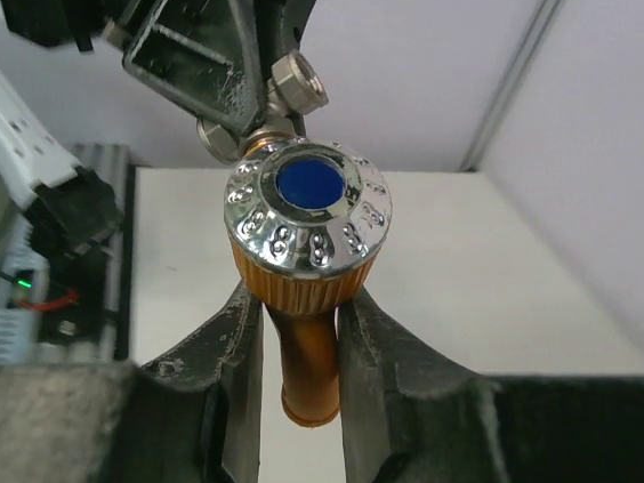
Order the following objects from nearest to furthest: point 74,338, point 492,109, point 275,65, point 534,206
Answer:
point 275,65 → point 74,338 → point 534,206 → point 492,109

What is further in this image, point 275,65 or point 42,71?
point 42,71

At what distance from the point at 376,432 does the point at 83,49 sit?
0.332m

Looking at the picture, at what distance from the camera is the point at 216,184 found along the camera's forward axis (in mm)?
747

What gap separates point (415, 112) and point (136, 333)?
66.4cm

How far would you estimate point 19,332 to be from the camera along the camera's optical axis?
1.585ft

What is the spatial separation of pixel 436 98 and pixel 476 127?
13.5 cm

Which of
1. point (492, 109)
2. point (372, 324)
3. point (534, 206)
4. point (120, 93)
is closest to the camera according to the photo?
point (372, 324)

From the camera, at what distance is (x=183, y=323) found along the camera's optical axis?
539 mm

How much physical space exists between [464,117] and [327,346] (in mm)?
913

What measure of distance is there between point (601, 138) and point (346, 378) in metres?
0.776

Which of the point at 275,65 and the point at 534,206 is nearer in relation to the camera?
the point at 275,65

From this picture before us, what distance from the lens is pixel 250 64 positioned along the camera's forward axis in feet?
0.562

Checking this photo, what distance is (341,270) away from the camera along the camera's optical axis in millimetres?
96

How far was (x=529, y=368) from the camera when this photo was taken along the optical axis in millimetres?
597

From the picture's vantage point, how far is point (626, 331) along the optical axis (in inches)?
27.07

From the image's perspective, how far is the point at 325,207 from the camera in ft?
0.317

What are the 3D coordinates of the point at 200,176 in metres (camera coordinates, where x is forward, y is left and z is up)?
(0.754, 0.208, 0.111)

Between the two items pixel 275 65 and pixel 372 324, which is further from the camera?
pixel 275 65

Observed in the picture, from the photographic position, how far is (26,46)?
637mm

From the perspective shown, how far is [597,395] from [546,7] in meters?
0.947

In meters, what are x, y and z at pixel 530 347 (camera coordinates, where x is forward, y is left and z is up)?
(0.625, -0.287, -0.146)

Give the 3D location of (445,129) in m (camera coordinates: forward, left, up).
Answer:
(0.944, -0.262, 0.237)
